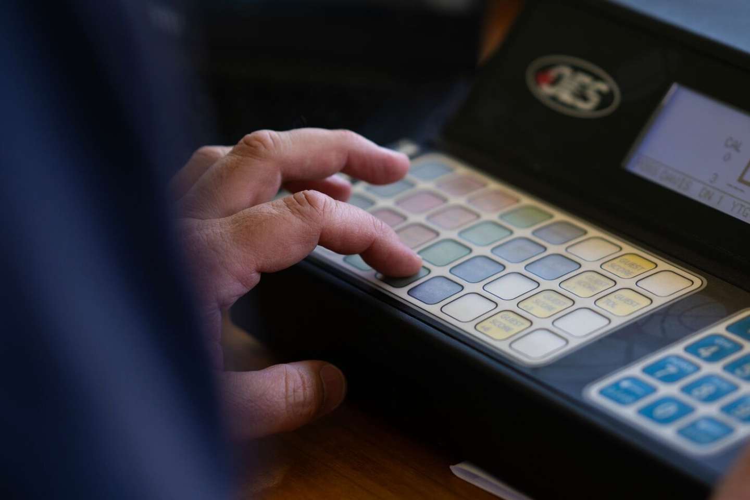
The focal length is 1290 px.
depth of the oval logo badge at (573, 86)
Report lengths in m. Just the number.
0.481

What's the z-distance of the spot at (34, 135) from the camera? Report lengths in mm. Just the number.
275

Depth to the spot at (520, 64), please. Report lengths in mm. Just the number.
494

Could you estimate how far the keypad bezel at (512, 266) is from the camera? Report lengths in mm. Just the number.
433

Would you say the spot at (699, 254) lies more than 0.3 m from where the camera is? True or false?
True

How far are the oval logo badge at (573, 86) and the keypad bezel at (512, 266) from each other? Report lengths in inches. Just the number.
3.4

